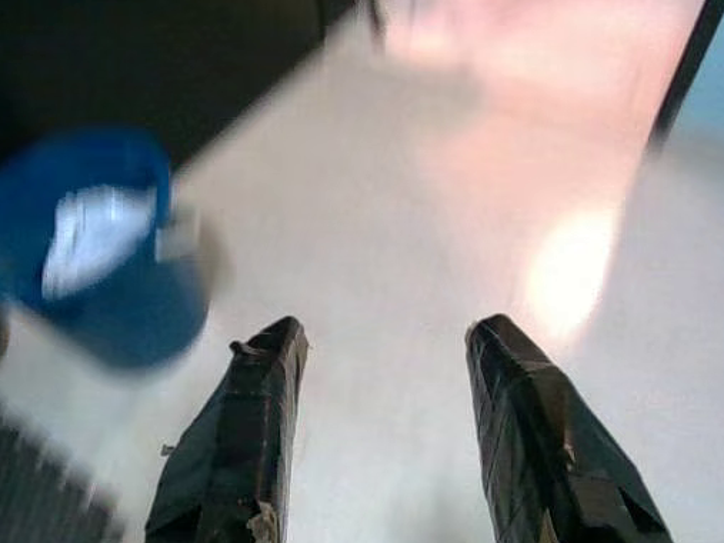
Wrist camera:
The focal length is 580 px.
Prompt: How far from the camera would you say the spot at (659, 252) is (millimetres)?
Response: roughly 986 mm

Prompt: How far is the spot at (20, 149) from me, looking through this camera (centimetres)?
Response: roughly 88.0 cm

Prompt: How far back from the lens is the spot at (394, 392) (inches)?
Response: roughly 33.0 in

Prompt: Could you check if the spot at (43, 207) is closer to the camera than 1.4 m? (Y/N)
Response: Y

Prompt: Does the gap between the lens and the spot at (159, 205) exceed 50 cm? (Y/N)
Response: Y

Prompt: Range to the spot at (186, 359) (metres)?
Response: roughly 0.904 m

